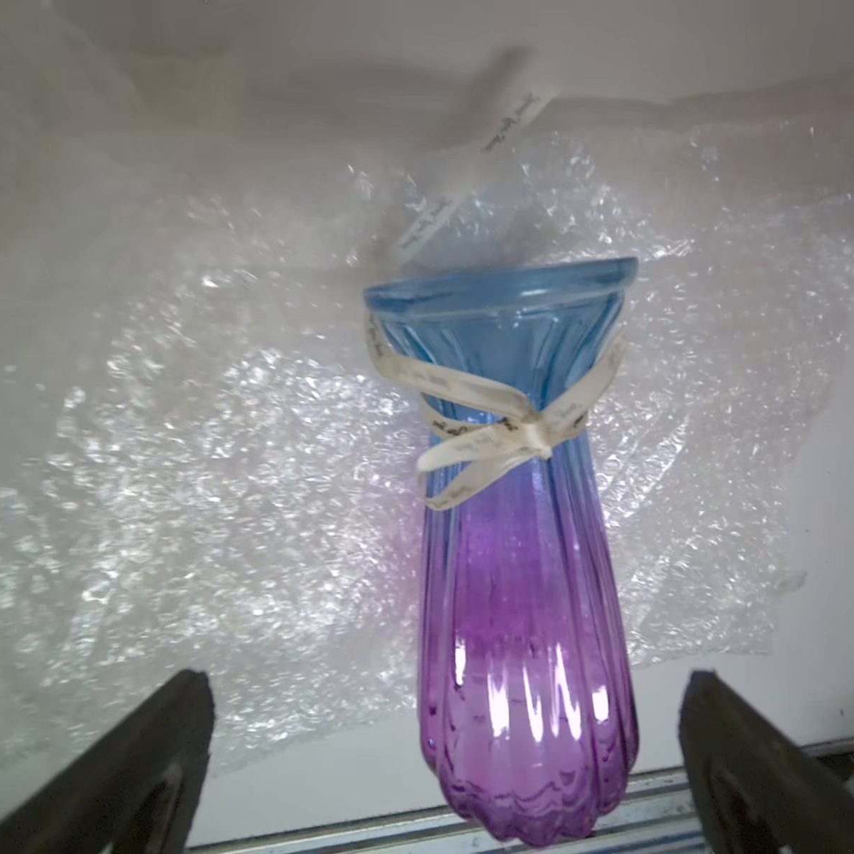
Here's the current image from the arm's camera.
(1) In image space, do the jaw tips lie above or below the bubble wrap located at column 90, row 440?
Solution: Below
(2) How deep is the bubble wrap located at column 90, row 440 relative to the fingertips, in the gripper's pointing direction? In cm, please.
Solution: About 12.4 centimeters
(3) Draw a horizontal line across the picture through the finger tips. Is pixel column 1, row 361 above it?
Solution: Yes
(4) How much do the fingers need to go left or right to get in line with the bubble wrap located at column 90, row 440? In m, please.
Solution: 0.158 meters left
